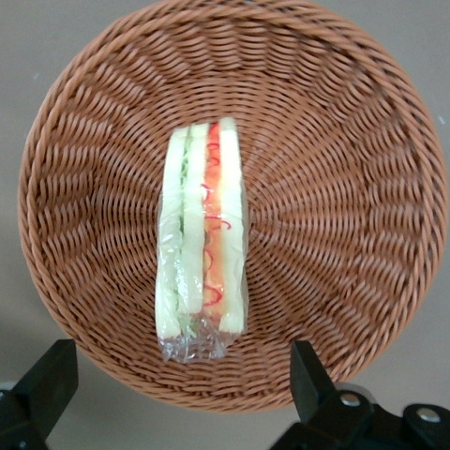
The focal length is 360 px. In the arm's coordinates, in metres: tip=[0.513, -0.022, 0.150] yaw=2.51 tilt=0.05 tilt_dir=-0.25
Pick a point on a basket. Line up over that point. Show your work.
Basket: pixel (352, 187)
Going straight down, the gripper lands at: (191, 324)
Error right in the picture ≈ 0.114 m
Error up in the picture ≈ 0.061 m
Picture right, in the arm's axes = (cos(yaw), sin(yaw)) = (cos(2.51), sin(2.51)) = (-0.807, 0.590)
Picture up, in the arm's axes = (-sin(yaw), cos(yaw)) = (-0.590, -0.807)
Move = error right × picture right + error up × picture up = 0.114 × (-0.807, 0.590) + 0.061 × (-0.590, -0.807) = (-0.128, 0.018) m
Goal = tip + move = (0.513, -0.022) + (-0.128, 0.018) = (0.385, -0.004) m
Length of the move = √((-0.128)² + 0.018²) = 0.129 m
Already lined up (within 0.02 m)? 0.129 ≥ 0.02, so no
